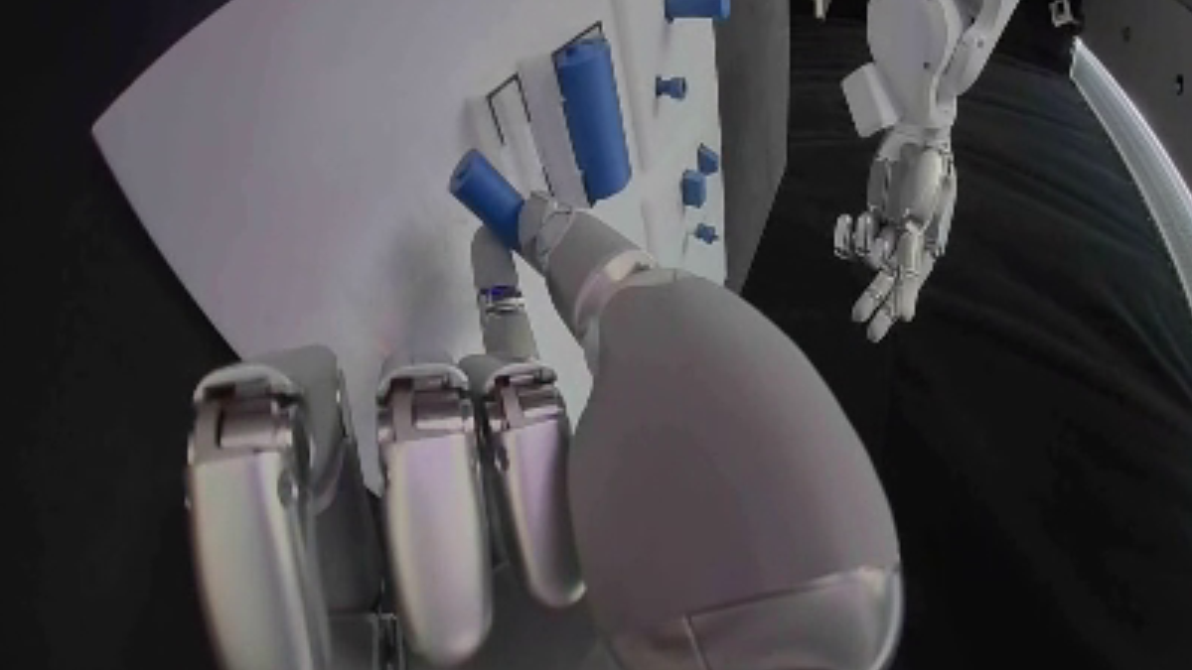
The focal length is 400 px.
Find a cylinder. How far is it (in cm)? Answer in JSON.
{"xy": [588, 114], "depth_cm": 17.4}
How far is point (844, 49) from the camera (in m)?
1.89
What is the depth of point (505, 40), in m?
0.16
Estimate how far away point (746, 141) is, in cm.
49.5
